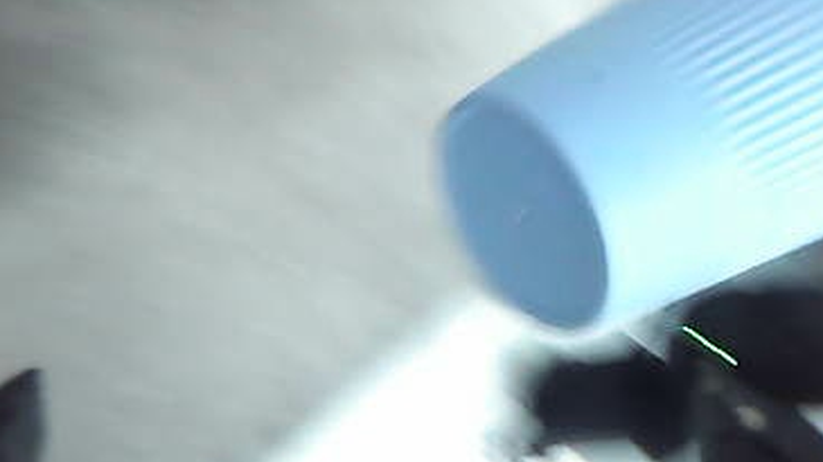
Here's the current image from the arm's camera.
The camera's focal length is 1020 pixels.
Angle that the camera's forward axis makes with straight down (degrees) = 62 deg
